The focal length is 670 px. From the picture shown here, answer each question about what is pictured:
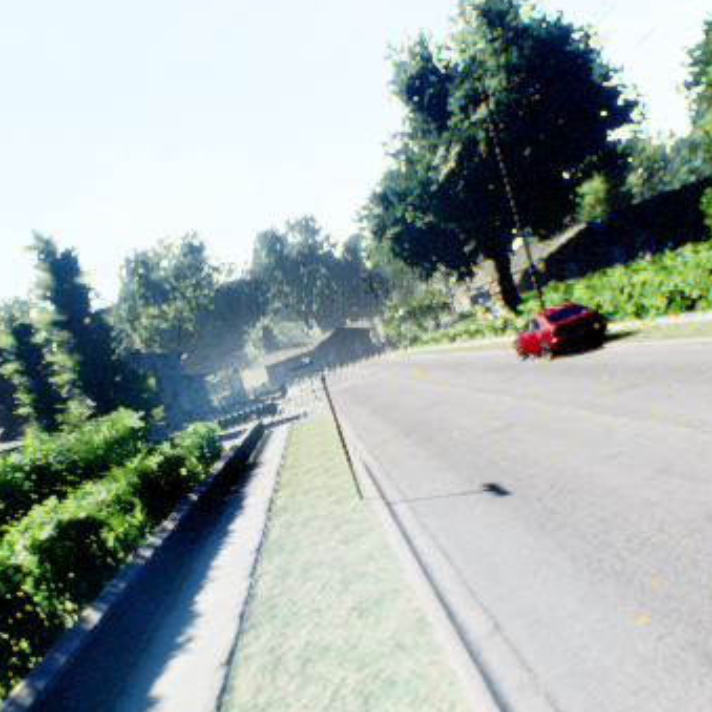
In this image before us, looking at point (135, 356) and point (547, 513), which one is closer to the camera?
point (547, 513)

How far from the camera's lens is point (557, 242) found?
253ft

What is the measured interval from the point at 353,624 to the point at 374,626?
0.28 meters

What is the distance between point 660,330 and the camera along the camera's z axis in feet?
72.2

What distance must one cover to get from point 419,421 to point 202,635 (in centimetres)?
1321

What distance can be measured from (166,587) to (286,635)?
3543 millimetres

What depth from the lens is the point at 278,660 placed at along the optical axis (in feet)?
19.2

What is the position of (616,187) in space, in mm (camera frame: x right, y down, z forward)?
(29449, -18401, 85882)

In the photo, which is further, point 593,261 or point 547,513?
point 593,261

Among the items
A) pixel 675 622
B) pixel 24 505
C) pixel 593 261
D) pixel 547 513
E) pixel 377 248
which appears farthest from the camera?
pixel 593 261

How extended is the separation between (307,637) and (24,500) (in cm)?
1204

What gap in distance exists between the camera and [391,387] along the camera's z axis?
116ft

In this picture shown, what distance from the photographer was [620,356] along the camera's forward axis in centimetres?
2009

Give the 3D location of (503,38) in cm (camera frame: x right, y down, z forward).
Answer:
(939, -2056, 5045)

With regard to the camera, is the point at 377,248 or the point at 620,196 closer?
the point at 377,248

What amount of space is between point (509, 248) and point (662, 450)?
156 ft

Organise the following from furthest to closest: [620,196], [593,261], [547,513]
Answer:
[620,196] > [593,261] > [547,513]

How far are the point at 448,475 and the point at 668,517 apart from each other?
506 cm

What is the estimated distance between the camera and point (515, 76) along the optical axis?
165 feet

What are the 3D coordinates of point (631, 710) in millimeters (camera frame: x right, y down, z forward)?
(1681, 2191, 4036)

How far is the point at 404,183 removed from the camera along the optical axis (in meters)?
52.8

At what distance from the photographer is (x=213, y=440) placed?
21528 millimetres

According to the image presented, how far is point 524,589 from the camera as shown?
20.5 feet
